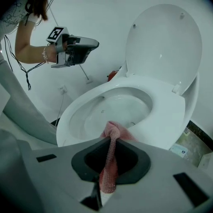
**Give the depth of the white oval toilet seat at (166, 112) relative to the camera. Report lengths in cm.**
12.2 cm

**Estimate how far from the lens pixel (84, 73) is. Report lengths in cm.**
71.2 cm

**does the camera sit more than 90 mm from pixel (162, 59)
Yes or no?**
Yes

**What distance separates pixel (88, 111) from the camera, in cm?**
33.2 cm

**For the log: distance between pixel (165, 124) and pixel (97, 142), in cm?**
14.8 cm

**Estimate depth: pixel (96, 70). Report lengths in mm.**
749 mm

